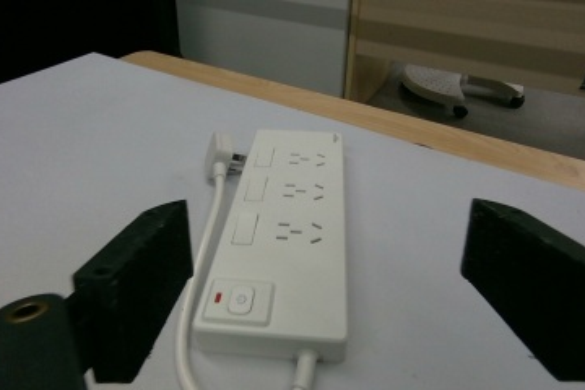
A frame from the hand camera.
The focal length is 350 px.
Question: Would you mind estimating how wide the power strip is, in millimeters? Roughly is fine. Return JSON.
Answer: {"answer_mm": 84}

